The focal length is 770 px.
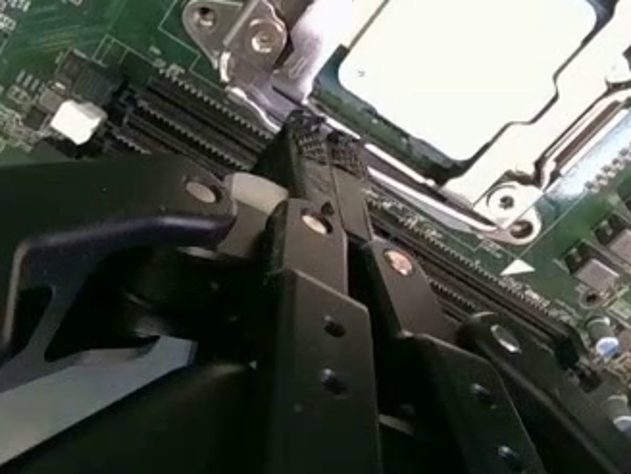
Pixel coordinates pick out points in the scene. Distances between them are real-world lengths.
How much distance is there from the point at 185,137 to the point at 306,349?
9.9 centimetres

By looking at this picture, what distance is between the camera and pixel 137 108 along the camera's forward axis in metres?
0.165

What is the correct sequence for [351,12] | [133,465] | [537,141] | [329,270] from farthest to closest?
[537,141]
[351,12]
[329,270]
[133,465]

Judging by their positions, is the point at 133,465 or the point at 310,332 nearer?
the point at 133,465

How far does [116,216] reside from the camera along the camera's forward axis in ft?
0.310

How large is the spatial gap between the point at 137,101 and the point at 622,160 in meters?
0.114

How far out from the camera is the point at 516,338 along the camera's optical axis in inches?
4.79

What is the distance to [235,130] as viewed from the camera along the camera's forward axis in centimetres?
17.5

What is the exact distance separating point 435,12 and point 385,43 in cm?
1.2

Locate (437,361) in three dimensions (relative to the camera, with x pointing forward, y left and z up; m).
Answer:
(0.098, -0.015, -0.016)

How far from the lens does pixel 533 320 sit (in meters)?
0.205

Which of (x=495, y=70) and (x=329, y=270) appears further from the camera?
(x=495, y=70)

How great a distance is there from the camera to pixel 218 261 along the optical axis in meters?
0.109

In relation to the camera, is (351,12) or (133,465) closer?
(133,465)

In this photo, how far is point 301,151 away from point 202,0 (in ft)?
0.133

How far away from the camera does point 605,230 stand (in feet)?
0.637

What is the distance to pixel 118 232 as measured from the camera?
0.094 m

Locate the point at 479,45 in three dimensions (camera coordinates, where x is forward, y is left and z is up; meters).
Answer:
(0.160, -0.034, 0.040)

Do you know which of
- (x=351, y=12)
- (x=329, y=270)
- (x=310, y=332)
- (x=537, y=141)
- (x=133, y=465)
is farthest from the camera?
(x=537, y=141)

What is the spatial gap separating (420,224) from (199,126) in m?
0.061

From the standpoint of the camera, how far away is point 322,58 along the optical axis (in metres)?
0.160

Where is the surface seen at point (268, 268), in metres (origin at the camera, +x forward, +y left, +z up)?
(0.105, 0.007, -0.004)
